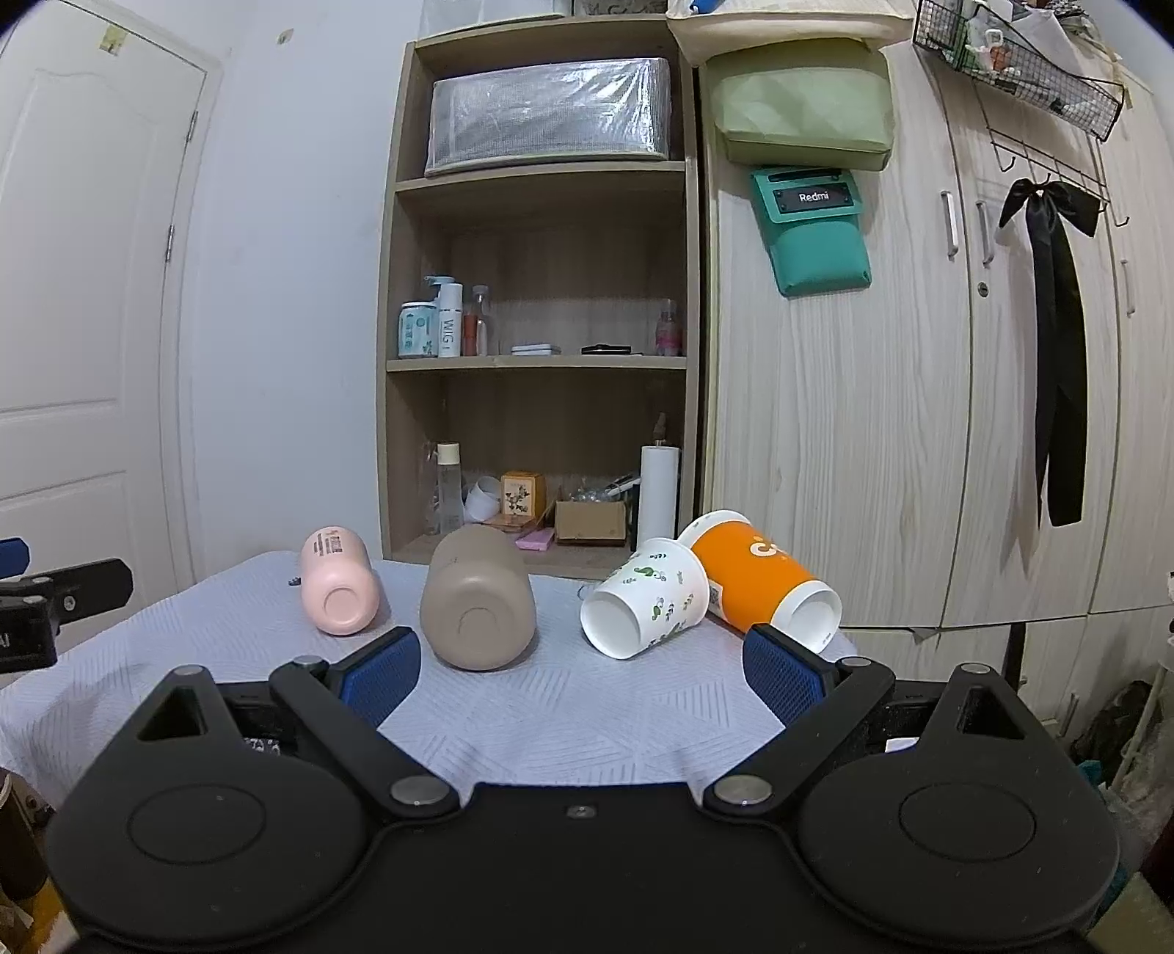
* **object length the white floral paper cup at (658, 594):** 10 centimetres
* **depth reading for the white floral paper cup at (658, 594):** 37 centimetres
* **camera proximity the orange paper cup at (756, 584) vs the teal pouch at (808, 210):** the orange paper cup
